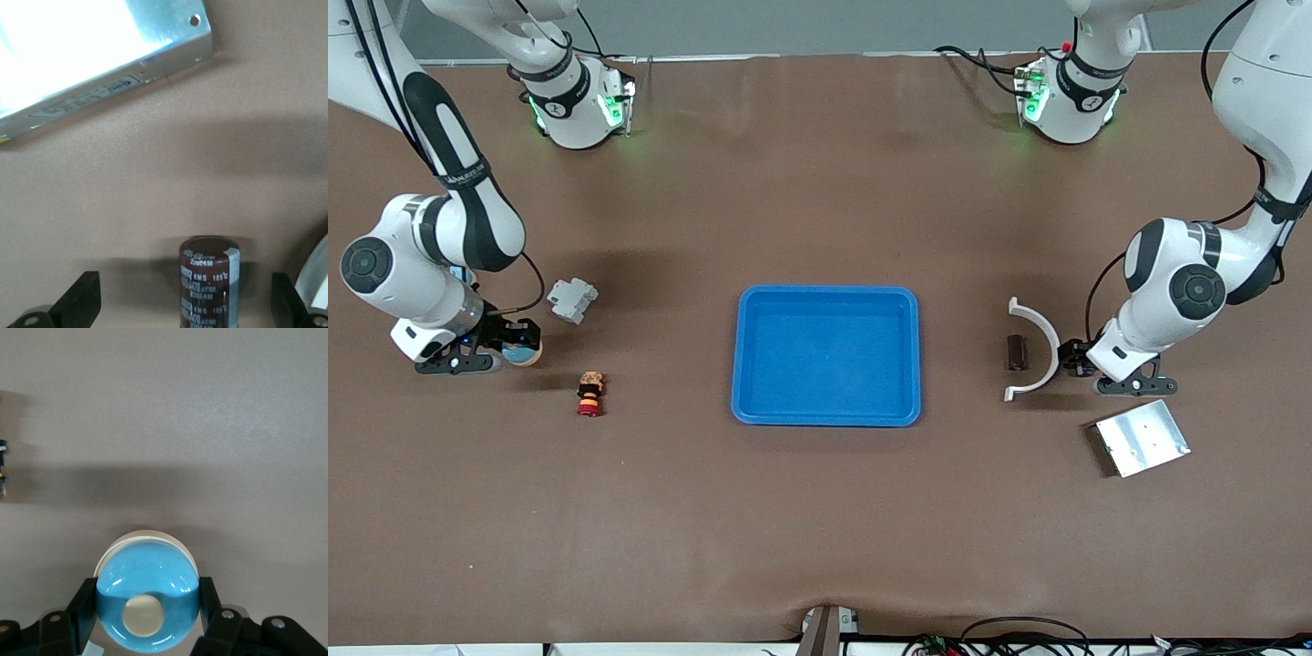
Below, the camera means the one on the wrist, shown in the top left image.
1. Where's the dark brown capacitor at x=209, y=296 relative to the claw, left or right?
Right.
2. In this picture, how far from the camera is the dark brown capacitor at x=209, y=296? Roughly is fine. Say it as you would aloud.
Thirteen centimetres.
